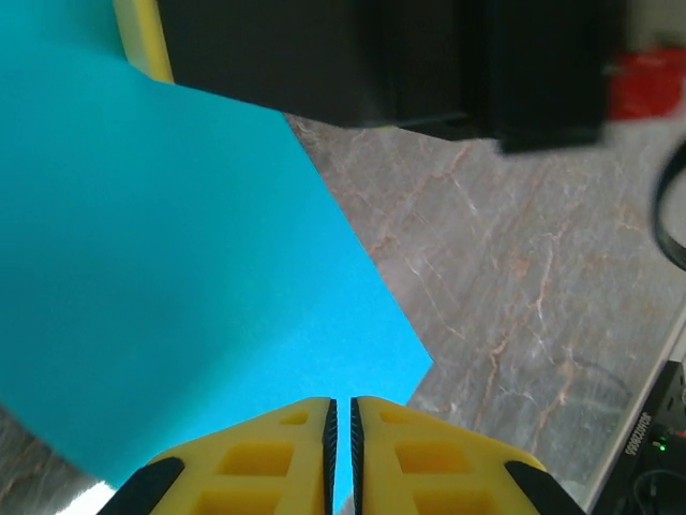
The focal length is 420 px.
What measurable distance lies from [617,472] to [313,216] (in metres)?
0.319

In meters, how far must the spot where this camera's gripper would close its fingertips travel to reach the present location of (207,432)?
0.042

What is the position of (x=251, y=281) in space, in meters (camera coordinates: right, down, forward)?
(-0.024, 0.006, 0.118)

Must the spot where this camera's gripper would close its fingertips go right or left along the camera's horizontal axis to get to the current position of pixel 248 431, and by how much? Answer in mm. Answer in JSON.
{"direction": "left", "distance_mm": 17}

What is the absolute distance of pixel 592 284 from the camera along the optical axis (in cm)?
26.5

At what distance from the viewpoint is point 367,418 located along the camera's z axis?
0.077 meters

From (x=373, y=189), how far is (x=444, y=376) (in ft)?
0.275

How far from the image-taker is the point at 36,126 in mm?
86

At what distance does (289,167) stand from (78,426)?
84 millimetres

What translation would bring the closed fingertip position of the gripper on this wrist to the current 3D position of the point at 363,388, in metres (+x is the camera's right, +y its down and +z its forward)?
(0.008, 0.010, 0.052)

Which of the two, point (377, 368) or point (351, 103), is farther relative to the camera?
point (377, 368)

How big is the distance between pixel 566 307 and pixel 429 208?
13.4 centimetres

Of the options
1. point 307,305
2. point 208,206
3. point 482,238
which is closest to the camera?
point 208,206

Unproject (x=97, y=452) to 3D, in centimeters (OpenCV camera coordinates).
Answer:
(-5.5, 4.4, 9.5)

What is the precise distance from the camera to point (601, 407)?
0.925ft

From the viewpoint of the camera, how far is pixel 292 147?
125 mm

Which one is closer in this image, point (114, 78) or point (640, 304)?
point (114, 78)

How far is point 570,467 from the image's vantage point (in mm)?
254

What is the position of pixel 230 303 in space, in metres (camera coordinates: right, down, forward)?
(-0.029, 0.012, 0.114)

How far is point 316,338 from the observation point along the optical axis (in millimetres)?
133

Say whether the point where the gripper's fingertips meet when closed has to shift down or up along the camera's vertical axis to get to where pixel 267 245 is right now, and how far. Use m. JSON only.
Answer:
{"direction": "up", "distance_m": 0.039}

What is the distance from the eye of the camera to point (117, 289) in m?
0.097

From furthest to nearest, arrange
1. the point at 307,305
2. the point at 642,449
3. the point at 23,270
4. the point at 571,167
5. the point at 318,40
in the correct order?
the point at 642,449
the point at 571,167
the point at 307,305
the point at 23,270
the point at 318,40

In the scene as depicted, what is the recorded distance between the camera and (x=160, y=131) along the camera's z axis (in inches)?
3.98

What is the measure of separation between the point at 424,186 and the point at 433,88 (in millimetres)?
112

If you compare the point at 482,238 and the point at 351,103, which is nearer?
the point at 351,103

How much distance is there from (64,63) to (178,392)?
7.9 centimetres
